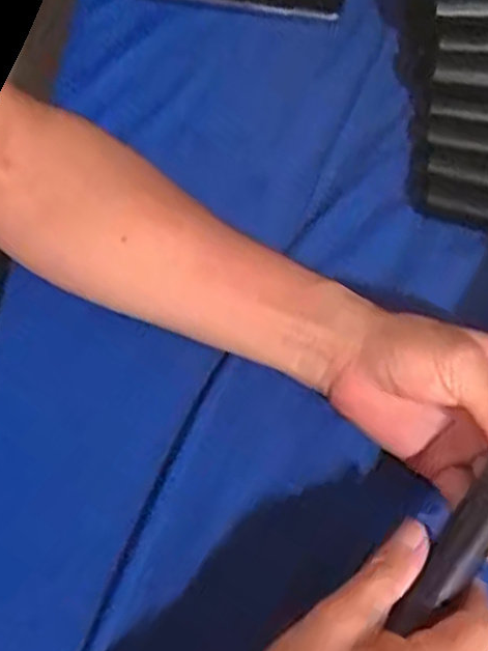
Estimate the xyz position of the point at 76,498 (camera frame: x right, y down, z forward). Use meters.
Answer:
(-0.093, 0.096, 0.439)

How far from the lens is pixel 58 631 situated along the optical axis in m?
0.411

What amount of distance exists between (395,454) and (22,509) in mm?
207

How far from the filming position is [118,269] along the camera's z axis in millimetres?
441

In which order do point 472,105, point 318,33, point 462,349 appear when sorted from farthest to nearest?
point 318,33
point 472,105
point 462,349

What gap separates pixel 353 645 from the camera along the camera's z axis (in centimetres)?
31.8

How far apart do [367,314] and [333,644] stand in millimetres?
166

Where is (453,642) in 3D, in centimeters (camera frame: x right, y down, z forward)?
(8.8, 13.3, 31.8)

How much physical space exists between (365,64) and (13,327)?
1.033ft

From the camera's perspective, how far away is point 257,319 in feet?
1.410

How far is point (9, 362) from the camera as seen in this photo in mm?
457

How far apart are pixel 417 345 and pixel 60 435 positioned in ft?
0.681

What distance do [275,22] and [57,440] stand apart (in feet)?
1.124

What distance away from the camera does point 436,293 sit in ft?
1.629

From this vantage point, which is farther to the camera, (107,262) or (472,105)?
(472,105)

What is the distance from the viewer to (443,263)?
0.496 m

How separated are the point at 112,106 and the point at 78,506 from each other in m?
0.288

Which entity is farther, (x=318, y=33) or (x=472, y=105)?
(x=318, y=33)

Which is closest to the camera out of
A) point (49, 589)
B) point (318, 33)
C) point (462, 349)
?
point (462, 349)

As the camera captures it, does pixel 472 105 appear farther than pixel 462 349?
Yes

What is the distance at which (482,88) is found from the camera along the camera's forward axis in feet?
1.704

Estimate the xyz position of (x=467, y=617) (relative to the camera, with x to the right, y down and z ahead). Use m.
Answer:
(0.099, 0.129, 0.333)

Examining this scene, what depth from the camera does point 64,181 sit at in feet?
1.417
